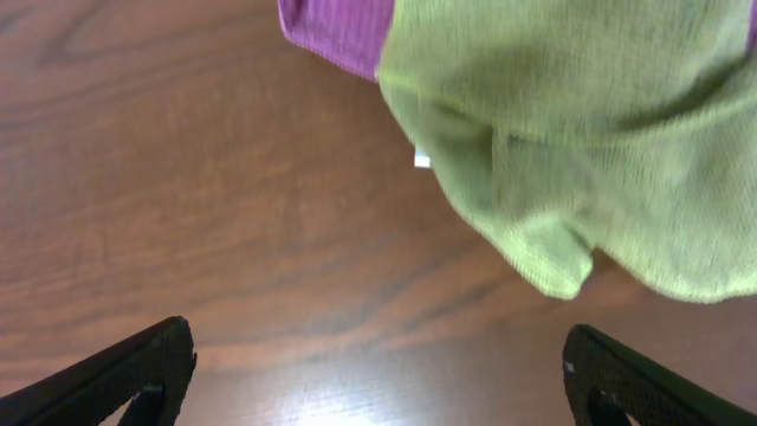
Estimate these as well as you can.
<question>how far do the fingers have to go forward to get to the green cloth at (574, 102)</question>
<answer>3.3 in</answer>
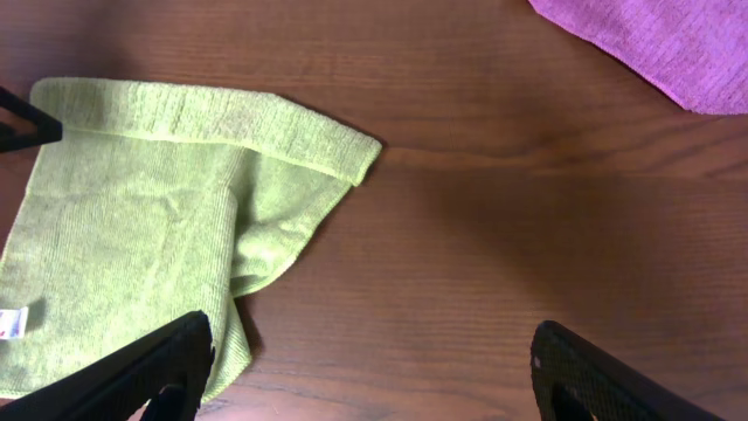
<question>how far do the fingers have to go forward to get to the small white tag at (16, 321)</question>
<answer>5.7 in</answer>
